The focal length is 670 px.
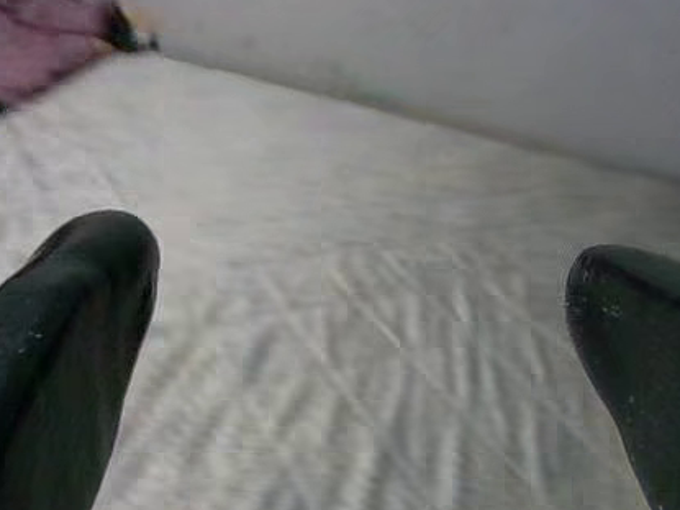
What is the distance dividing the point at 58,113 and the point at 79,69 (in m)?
0.20

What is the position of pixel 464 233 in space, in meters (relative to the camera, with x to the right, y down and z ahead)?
(0.181, -0.032, 0.983)

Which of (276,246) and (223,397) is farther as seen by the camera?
(276,246)

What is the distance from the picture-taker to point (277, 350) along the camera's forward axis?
69.5 centimetres

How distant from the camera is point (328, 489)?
0.56 m

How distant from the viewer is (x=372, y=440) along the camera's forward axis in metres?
0.62

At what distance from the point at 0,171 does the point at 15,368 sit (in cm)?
95.2

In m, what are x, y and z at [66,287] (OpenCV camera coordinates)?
(-0.031, 0.004, 0.074)

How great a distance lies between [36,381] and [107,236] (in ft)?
0.10

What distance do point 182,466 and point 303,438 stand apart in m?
0.11

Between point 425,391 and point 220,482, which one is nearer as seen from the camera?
point 220,482

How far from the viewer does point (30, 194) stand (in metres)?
0.86

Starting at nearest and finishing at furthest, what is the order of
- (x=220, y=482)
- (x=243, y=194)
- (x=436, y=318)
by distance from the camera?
(x=220, y=482)
(x=436, y=318)
(x=243, y=194)

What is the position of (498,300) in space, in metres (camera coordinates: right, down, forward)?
(0.199, 0.057, 0.849)

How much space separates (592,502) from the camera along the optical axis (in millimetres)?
606

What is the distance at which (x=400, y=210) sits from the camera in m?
1.01

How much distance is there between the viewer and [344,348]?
2.353ft

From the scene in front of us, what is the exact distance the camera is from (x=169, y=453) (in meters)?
0.56

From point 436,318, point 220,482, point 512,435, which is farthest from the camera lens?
point 436,318

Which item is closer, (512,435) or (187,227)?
(512,435)

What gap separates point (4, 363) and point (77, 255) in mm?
21

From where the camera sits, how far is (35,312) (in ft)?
0.23

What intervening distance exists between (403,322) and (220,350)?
21.8cm
